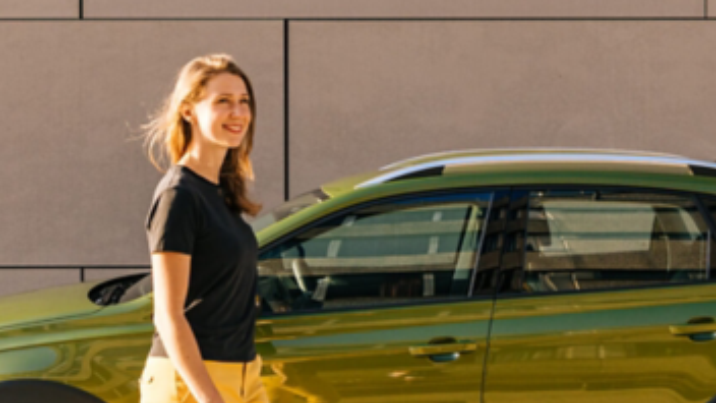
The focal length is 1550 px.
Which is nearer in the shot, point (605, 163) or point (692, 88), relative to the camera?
point (605, 163)

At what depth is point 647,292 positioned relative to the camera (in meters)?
5.58

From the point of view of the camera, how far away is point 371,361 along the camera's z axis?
17.9 ft

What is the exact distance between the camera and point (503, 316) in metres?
5.53

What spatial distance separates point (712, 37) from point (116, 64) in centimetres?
339

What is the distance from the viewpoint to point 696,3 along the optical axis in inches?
347

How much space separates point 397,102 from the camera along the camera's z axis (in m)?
8.87

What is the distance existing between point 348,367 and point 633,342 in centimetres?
103

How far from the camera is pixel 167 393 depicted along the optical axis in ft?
13.7

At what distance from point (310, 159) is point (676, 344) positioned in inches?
148

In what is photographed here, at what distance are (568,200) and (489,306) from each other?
52 cm

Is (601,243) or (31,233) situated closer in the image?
(601,243)

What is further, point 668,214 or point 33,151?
point 33,151

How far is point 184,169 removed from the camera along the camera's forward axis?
4.21 meters

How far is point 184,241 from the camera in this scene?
407cm

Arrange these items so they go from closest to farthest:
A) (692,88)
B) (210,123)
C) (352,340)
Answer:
1. (210,123)
2. (352,340)
3. (692,88)

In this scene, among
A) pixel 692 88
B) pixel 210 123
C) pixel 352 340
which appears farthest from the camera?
pixel 692 88

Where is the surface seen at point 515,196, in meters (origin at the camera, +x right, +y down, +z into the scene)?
(0.58, -0.02, 5.72)

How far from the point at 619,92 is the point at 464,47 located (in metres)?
0.92

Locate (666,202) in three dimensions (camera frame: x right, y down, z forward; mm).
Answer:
(1145, 3, 5713)

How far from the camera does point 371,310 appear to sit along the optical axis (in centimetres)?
553

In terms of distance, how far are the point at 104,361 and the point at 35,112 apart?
373 centimetres

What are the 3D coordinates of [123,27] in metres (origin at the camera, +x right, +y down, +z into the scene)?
(-1.33, -0.98, 8.96)
